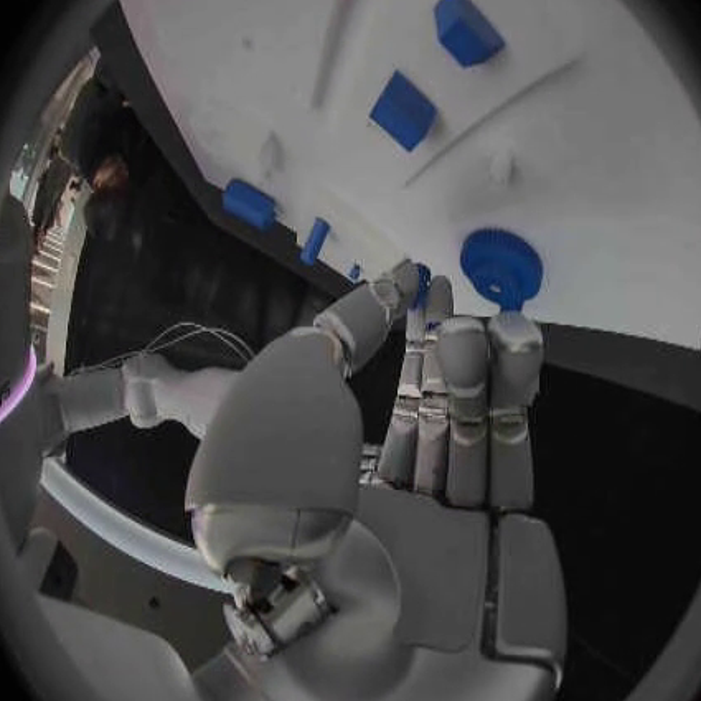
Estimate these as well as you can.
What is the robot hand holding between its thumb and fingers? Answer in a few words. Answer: A small blue object
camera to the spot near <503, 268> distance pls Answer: 10.9 cm.
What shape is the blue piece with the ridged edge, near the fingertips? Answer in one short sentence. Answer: It is round, like a disc.
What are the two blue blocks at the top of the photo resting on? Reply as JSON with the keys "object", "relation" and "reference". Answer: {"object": "two blue blocks", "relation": "on", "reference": "white surface"}
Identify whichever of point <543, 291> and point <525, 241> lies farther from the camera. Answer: Point <543, 291>.
